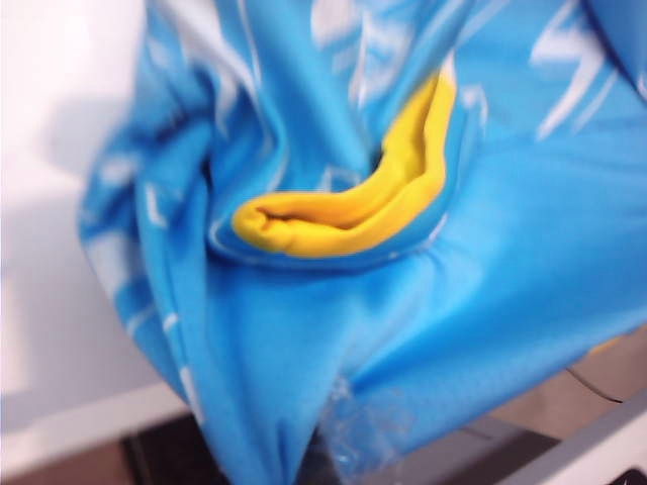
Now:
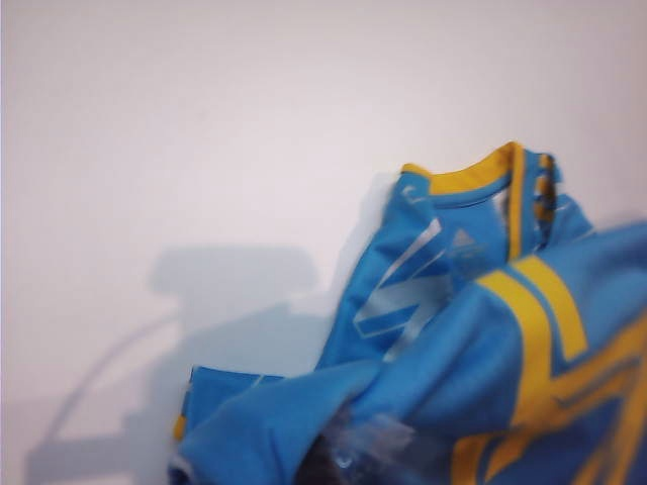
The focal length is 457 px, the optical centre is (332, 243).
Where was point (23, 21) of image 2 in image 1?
out of view
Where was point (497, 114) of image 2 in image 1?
out of view
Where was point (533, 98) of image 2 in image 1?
out of view
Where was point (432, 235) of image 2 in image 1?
out of view
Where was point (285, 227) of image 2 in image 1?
out of view
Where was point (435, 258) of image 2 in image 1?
out of view
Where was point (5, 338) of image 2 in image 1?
out of view
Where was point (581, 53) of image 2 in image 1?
out of view
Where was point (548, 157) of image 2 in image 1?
out of view
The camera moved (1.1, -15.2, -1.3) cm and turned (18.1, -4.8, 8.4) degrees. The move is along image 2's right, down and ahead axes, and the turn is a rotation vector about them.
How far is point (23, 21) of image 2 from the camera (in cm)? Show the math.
Match in image 1: out of view, so can't triangulate
Depth: about 25.9 cm
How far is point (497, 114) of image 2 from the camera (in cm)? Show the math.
Match in image 1: out of view, so can't triangulate
Depth: about 37.5 cm
